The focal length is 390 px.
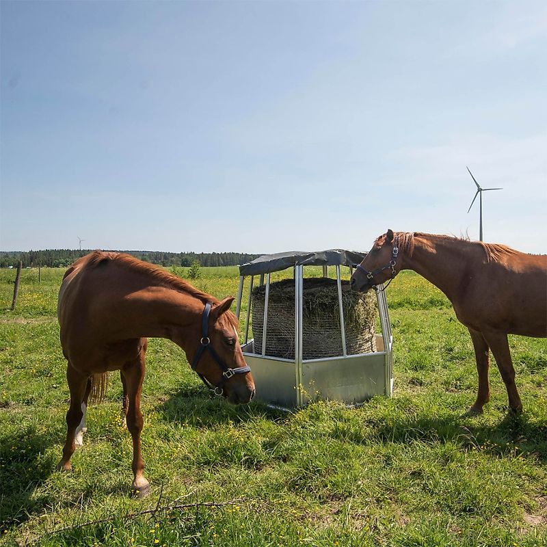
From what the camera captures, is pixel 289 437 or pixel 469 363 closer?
pixel 289 437

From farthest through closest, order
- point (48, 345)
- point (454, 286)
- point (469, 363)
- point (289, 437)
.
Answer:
point (48, 345), point (469, 363), point (454, 286), point (289, 437)

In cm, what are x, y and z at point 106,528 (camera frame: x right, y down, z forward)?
(-119, 182, 281)

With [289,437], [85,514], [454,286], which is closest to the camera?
[85,514]

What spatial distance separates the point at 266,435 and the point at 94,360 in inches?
81.4

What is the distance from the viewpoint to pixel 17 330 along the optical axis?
10055 millimetres

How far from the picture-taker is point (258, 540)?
2.61 m

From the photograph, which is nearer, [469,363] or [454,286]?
[454,286]

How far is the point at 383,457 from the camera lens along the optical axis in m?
3.88

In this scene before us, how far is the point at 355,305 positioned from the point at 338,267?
74cm

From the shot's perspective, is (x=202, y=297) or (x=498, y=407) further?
(x=498, y=407)

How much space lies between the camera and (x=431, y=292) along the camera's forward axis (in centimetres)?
1723

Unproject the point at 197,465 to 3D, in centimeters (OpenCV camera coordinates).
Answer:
(-75, 190, 390)

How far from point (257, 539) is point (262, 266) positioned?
3.52 metres

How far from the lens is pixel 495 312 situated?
16.0ft

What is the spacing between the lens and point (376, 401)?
5.47 metres

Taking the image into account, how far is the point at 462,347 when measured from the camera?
810cm

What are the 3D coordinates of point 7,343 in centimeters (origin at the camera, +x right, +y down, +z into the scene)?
(-599, 158, 890)

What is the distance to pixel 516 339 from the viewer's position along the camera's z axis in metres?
8.59

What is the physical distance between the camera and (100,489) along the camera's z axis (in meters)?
3.54

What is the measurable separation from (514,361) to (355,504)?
5.49 m

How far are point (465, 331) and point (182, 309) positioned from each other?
332 inches

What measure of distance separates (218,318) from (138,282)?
813mm
